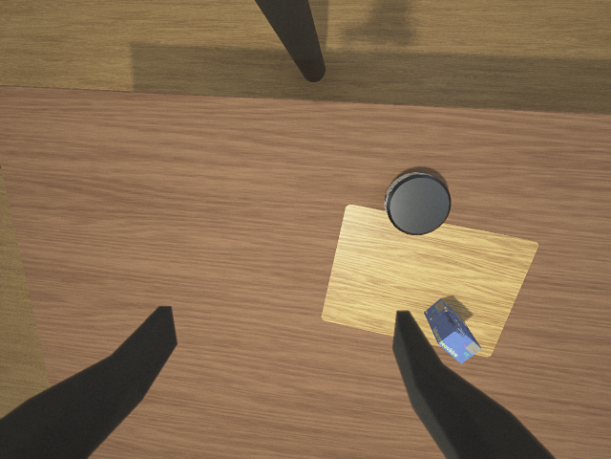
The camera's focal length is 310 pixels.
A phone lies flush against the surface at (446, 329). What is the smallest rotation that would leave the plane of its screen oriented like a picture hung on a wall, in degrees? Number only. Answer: 0
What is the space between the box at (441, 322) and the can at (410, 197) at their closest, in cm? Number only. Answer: 12.1
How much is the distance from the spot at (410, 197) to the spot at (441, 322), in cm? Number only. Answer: 18.8
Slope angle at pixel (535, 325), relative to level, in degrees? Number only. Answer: 0
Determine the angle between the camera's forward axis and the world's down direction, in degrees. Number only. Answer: 18
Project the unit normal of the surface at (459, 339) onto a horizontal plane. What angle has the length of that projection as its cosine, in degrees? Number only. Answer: 90
